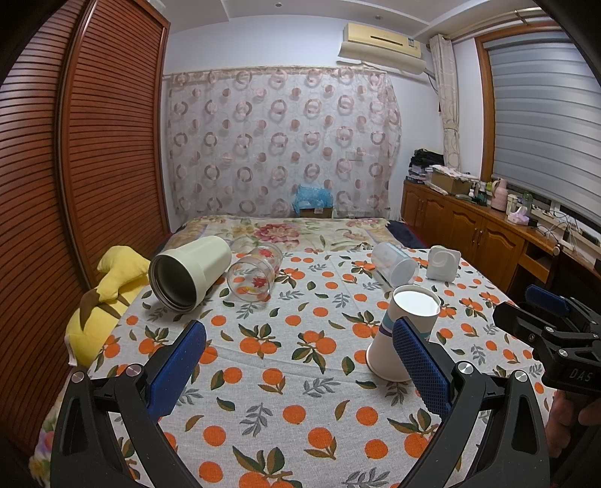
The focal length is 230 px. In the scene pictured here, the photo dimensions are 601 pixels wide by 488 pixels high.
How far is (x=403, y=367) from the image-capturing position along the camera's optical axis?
0.19 meters

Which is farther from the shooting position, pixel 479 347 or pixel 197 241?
pixel 197 241

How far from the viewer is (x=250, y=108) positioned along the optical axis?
1.80 metres

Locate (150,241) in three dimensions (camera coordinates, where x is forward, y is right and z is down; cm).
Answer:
(105.3, -80.3, -7.5)

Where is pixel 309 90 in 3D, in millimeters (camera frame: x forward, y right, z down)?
(1767, 86, -1550)

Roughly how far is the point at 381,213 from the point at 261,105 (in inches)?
63.07

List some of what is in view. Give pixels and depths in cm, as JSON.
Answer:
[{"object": "cream tumbler", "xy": [189, 271], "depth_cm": 26.8}, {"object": "yellow plush toy", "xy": [108, 293], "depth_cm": 40.4}]

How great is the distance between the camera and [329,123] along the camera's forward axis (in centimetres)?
192.7

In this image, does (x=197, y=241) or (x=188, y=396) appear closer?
(x=188, y=396)

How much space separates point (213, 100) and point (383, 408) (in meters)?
2.40

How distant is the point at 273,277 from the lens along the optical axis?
336mm

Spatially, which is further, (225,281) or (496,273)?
(496,273)

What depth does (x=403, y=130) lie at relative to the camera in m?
1.96

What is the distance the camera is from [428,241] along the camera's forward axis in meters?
1.85

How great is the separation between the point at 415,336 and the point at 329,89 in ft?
7.68

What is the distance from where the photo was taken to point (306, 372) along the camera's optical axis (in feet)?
0.73

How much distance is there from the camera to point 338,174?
2.14 metres

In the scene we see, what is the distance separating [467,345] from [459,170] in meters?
2.23
